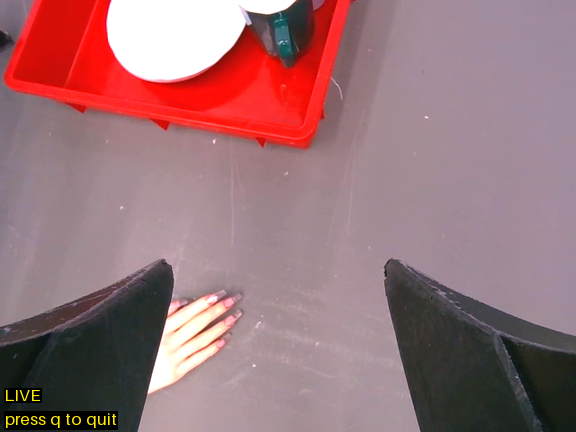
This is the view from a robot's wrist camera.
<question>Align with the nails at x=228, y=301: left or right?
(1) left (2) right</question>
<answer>(1)</answer>
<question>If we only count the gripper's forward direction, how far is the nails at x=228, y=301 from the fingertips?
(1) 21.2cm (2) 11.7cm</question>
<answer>(2)</answer>
